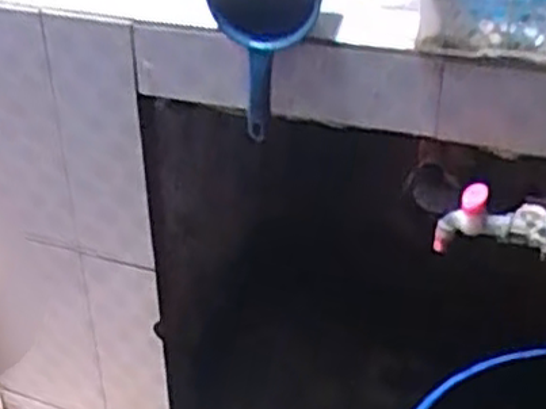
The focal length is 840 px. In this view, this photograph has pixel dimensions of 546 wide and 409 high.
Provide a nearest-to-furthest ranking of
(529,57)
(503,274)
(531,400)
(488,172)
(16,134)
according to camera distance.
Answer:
(531,400) < (529,57) < (488,172) < (16,134) < (503,274)

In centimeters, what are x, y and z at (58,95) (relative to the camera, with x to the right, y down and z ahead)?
(-29.7, -15.1, 115.8)

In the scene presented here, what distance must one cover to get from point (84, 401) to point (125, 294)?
32.7cm

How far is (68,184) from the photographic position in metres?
1.240

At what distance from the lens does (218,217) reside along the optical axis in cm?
147.0

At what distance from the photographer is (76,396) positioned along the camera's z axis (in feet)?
5.093

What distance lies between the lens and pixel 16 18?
1122mm

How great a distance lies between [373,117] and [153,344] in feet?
1.851

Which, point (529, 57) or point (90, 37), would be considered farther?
point (90, 37)

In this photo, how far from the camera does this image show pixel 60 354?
1516 millimetres

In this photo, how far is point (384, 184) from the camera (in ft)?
4.116

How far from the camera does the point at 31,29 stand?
112.3cm

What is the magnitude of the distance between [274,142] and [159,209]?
0.320 m

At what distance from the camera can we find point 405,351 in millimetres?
1694

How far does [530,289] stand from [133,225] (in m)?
0.665

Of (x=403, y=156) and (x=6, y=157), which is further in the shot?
(x=6, y=157)

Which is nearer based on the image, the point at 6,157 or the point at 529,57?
the point at 529,57

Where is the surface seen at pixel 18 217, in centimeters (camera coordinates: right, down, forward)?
(-42.5, 2.1, 138.3)

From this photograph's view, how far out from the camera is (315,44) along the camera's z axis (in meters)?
0.987

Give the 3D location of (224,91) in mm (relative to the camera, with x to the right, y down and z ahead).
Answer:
(-60, -139, 1040)

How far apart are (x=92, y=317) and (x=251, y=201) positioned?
1.106 feet

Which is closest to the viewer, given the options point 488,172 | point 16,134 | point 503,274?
point 488,172

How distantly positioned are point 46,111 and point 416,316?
79.8 cm
